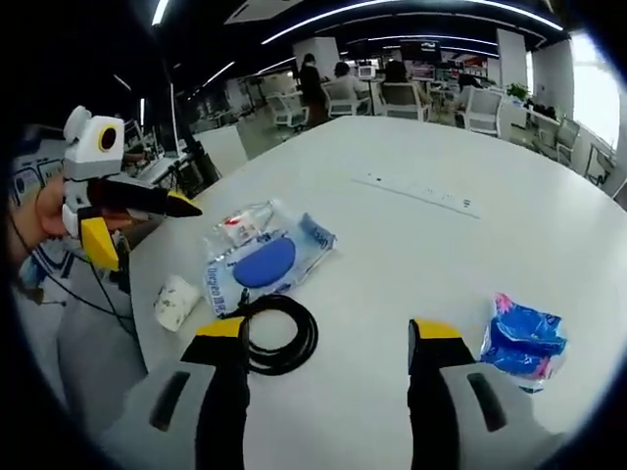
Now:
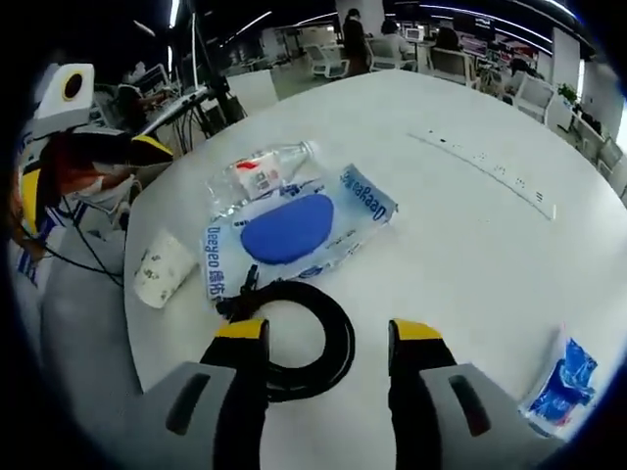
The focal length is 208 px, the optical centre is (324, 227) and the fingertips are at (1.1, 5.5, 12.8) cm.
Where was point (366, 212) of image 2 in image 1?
[316, 245]
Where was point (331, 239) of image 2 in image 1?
[295, 266]
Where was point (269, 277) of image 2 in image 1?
[256, 295]
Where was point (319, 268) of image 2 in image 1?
[288, 285]
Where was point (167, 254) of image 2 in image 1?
[179, 288]
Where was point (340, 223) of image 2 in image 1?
[300, 255]
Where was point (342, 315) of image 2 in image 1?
[306, 312]
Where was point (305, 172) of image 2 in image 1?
[273, 223]
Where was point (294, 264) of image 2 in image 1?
[272, 285]
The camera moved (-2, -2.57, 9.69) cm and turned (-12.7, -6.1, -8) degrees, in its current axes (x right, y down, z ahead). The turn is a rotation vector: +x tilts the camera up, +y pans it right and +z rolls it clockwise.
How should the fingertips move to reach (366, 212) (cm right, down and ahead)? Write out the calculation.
Same point in image 1: (316, 245)
Lens distortion: small
With the camera's turn undone = (316, 245) rotated by (12.7, 6.1, 8) degrees = (339, 199)
Shift in x = 339 − 366 = -27 px
Pixels from centre = 339 − 324 = 15 px
Depth = (focal length × move right − pixels from centre × move ahead) ÷ shift = (208 × (-2) − 15 × 9.69) ÷ (-27) = (-416 − 145.35) ÷ (-27) = -561.35 ÷ (-27) = 20.8 cm
Right of the camera ≈ 4.4 cm
Down from the camera ≈ -1.5 cm
From the fingertips = (right, down, depth) − fingertips = (4.4, -1.5, 20.8) − (1.1, 5.5, 12.8) = (3.3, -7.0, 8.0) cm
Between the fingers? no
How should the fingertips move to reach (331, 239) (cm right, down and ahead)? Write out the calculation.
Same point in image 1: (295, 266)
Lens distortion: small
With the camera's turn undone = (295, 266) rotated by (12.7, 6.1, 8) degrees = (316, 217)
Shift in y = 217 − 239 = -22 px
Pixels from centre = 217 − 227 = -10 px
Depth = (focal length × move down − pixels from centre × move ahead) ÷ shift = (208 × (-2.57) − (-10) × 9.69) ÷ (-22) = (-534.56 − (-96.9)) ÷ (-22) = -437.66 ÷ (-22) = 19.9 cm
Right of the camera = (x − centre x) × depth ÷ focal length = (331 − 324) × 19.9 ÷ 208 = 0.7 cm
Down from the camera = (y − centre y) × depth ÷ focal length = (239 − 227) × 19.9 ÷ 208 = 1.1 cm
From the fingertips = (right, down, depth) − fingertips = (0.7, 1.1, 19.9) − (1.1, 5.5, 12.8) = (-0.4, -4.4, 7.1) cm
Between the fingers? no
